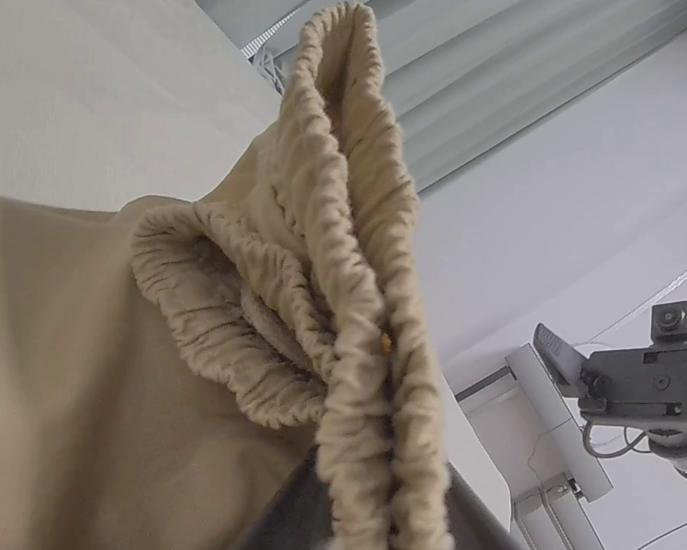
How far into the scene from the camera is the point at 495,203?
78.98 inches

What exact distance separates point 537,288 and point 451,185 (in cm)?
77.2

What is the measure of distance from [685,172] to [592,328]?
112.5cm

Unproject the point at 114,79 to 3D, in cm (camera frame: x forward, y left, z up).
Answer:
(30.5, 22.2, 18.2)

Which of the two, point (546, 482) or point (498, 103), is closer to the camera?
point (498, 103)

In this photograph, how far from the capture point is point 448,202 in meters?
2.08

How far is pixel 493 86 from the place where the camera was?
1.58m

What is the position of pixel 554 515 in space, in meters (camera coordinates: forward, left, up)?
(1.803, -1.188, -1.418)

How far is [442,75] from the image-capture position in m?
1.44

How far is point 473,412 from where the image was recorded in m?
2.34

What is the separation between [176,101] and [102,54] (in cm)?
11.9

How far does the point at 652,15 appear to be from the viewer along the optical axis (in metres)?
1.44

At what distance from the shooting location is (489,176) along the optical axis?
2.02 meters

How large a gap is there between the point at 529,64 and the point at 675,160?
108.0 cm

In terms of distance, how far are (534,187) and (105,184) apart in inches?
84.82

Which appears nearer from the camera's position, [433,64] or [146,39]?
[146,39]

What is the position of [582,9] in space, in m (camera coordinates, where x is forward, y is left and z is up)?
(1.289, -1.085, 1.204)

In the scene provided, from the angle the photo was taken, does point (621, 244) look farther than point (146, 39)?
Yes

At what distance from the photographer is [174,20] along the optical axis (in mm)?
579

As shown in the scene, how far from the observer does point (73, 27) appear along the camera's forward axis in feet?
0.89

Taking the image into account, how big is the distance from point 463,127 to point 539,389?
1.53m

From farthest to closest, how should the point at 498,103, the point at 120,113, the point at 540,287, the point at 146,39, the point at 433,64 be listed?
the point at 540,287 > the point at 498,103 > the point at 433,64 > the point at 146,39 > the point at 120,113

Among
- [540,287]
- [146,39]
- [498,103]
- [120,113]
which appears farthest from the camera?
[540,287]
